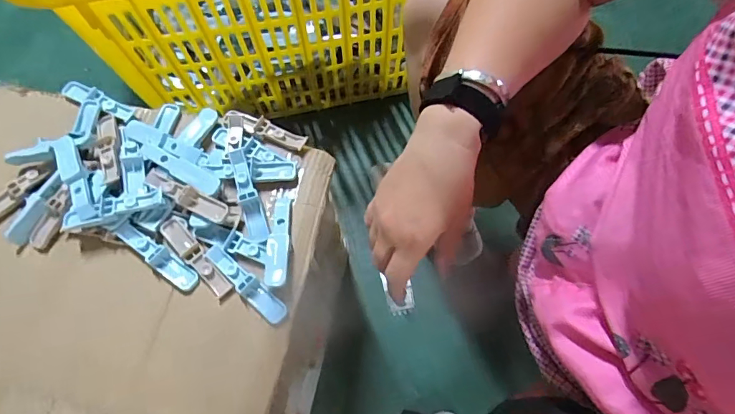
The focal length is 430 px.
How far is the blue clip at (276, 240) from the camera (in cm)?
42.5
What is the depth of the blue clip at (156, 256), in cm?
43.0
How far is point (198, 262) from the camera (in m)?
0.421
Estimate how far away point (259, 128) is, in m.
0.484
